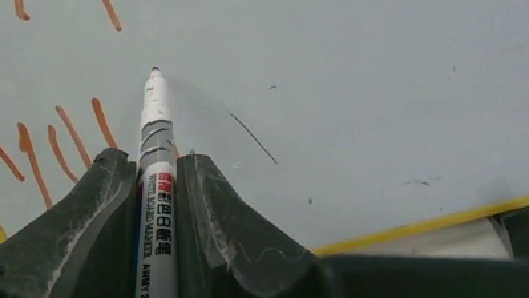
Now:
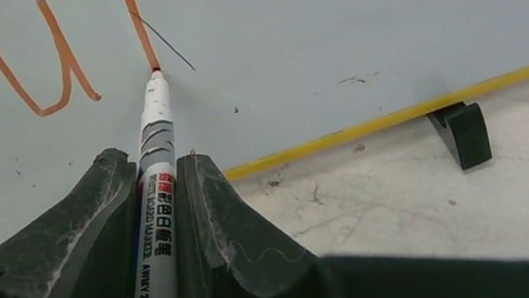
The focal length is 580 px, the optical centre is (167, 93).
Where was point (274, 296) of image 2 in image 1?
on the gripper
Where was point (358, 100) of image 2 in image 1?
[420, 198]
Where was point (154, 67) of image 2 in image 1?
[240, 157]
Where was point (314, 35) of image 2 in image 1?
[384, 139]
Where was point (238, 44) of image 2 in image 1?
[317, 143]
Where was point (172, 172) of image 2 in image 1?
on the gripper
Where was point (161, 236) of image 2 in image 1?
on the gripper
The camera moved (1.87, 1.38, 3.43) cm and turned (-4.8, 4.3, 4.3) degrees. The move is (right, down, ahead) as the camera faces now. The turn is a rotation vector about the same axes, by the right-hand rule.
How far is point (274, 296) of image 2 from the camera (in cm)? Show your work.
In image 1: it moves with the camera, so can't triangulate
Estimated depth ≈ 4.1 cm
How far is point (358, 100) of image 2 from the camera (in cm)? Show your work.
In image 1: (420, 198)
Lens distortion: small
With the camera's turn undone = (420, 198) rotated by (4.8, -4.3, -4.3) degrees = (373, 129)
Shift in y = 129 − 100 = 29 px
Pixels from centre = 129 − 93 = 36 px
Depth = (focal length × move down − pixels from centre × move ahead) ÷ shift = (580 × 1.38 − 36 × 3.43) ÷ 29 = (800.4 − 123.48) ÷ 29 = 676.92 ÷ 29 = 23.3 cm
